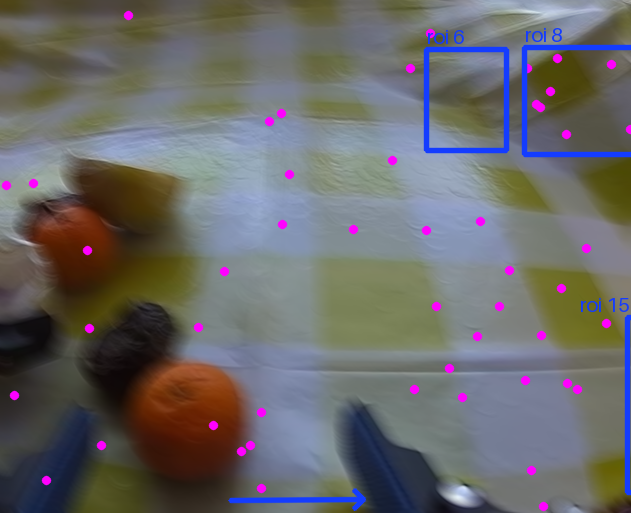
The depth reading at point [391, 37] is 449 mm.
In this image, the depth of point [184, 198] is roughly 245 mm.
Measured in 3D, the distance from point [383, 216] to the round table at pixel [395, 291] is 58 mm.
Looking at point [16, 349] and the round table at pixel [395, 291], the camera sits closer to point [16, 349].
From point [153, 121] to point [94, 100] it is 126 mm.
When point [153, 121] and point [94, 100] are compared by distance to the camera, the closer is point [153, 121].
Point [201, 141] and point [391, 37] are 286 mm apart.
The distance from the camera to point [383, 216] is 238 mm.
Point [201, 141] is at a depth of 305 mm.
